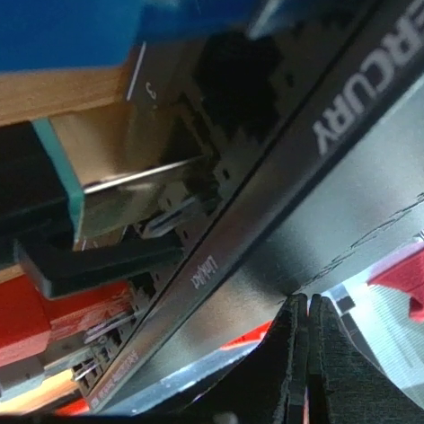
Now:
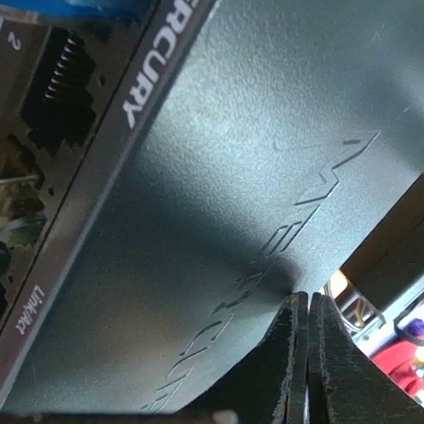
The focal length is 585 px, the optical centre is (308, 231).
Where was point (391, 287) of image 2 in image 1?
out of view
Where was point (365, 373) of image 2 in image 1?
on the gripper
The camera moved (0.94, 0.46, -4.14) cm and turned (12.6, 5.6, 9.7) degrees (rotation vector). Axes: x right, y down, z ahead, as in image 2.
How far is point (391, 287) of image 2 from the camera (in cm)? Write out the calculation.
Match in image 1: out of view, so can't triangulate
Depth ~ 22.6 cm
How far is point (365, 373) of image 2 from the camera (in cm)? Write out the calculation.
Match in image 1: it moves with the camera, so can't triangulate
Depth ~ 9.2 cm
